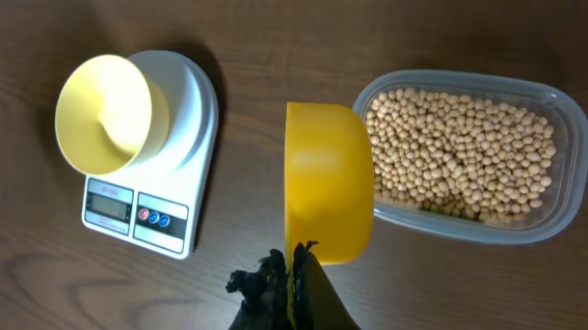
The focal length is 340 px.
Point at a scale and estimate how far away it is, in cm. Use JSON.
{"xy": [142, 199], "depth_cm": 37.7}
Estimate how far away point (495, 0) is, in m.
0.310
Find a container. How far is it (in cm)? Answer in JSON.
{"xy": [522, 93], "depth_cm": 24.1}
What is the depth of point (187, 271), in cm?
37.9
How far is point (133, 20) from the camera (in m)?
0.423
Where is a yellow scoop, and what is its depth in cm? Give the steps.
Position in the image: (329, 177)
Opposite edges: (329, 105), (329, 264)
Size in the image = 264 - 105 = 159 px
Real size ≈ 5.5 cm
Depth = focal length · real size / size in the image = 340 · 5.5 / 159 = 11.8 cm
